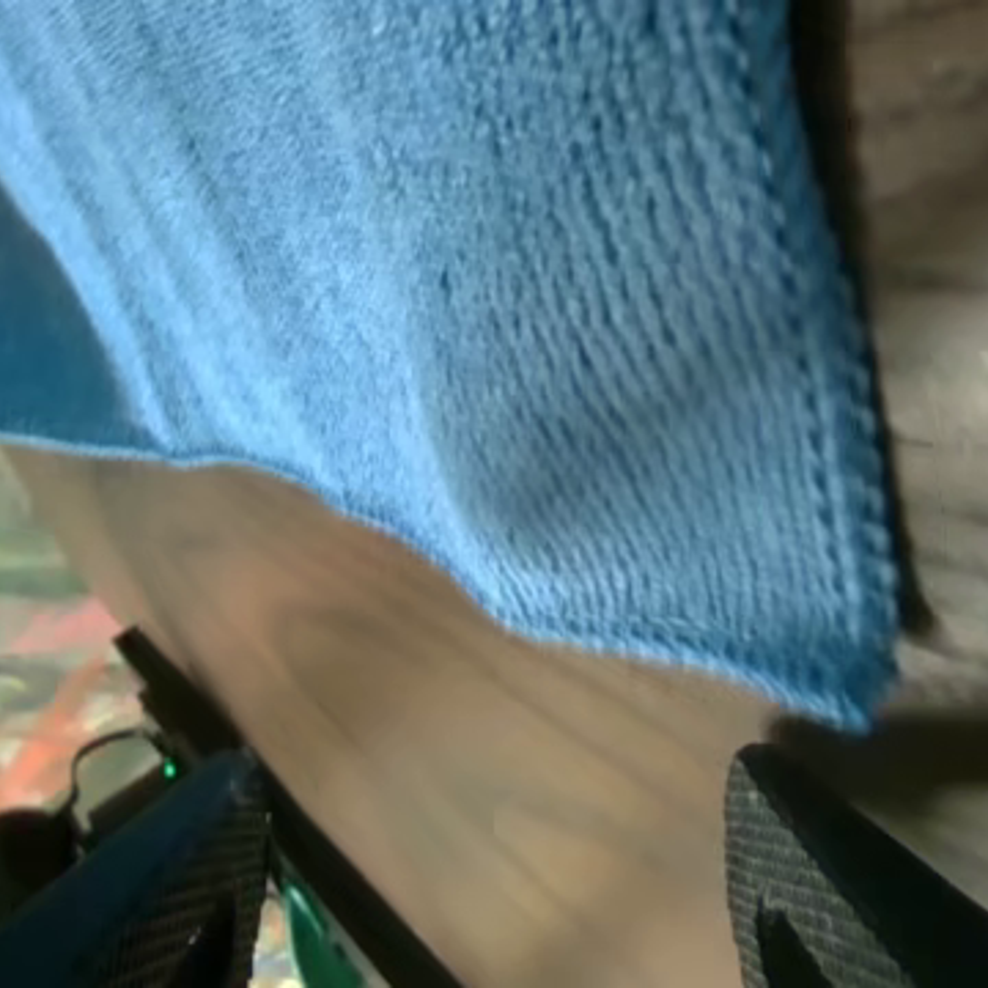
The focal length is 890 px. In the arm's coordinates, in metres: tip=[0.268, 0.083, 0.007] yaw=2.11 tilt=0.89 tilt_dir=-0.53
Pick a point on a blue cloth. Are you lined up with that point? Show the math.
Blue cloth: pixel (393, 248)
Spot straight below the gripper: (637, 680)
Error right in the picture ≈ -0.037 m
Error up in the picture ≈ 0.043 m
Picture right, in the arm's axes = (cos(yaw), sin(yaw)) = (cos(2.11), sin(2.11)) = (-0.513, 0.858)
Picture up, in the arm's axes = (-sin(yaw), cos(yaw)) = (-0.858, -0.513)
Move = error right × picture right + error up × picture up = -0.037 × (-0.513, 0.858) + 0.043 × (-0.858, -0.513) = (-0.018, -0.054) m
Goal = tip + move = (0.268, 0.083) + (-0.018, -0.054) = (0.250, 0.029) m
Distance to move = √((-0.018)² + (-0.054)²) = 0.057 m
Lined up (within 0.02 m)? 0.057 ≥ 0.02, so no
